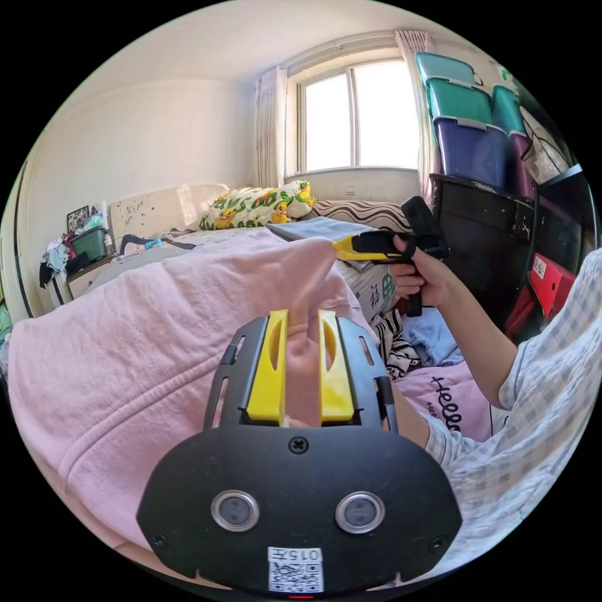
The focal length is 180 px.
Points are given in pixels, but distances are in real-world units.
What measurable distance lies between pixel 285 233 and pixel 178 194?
2.429 metres

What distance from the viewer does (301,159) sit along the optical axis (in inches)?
78.85

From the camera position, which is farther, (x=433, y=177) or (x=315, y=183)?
(x=315, y=183)

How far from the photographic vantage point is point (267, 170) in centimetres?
201.0

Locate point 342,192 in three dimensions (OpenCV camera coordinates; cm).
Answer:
(43.4, -128.3, 170.0)

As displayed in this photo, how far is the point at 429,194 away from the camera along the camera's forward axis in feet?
3.085

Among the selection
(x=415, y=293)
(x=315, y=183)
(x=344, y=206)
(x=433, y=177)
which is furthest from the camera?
(x=315, y=183)

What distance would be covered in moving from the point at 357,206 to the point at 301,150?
1.553 metres

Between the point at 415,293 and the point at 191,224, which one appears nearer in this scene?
the point at 415,293

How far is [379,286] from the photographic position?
54.6cm

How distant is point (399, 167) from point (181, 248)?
1.894 meters

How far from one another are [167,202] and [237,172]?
1269mm

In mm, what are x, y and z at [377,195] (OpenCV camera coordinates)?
(752, -1124, 1472)

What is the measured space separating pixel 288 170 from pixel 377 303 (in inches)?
95.69

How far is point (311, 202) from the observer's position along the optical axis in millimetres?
1591

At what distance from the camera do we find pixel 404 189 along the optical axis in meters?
1.259

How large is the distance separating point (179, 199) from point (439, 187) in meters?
2.890

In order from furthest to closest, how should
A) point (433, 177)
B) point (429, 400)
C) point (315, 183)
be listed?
point (315, 183), point (433, 177), point (429, 400)

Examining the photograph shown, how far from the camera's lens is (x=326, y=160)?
1.843 meters

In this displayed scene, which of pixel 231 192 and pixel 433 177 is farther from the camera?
pixel 231 192

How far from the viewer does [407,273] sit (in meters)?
0.218

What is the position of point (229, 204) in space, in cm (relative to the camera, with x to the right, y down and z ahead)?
(-78.3, -109.2, 159.2)

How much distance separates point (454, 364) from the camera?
44.4 centimetres
